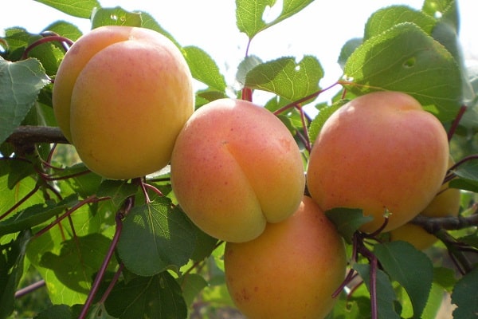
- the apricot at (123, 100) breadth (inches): 2
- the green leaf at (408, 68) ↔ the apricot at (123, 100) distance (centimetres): 10
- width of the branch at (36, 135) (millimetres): 6
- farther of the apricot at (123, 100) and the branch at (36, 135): branch
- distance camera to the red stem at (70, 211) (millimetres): 289
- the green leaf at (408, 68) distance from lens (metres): 0.27
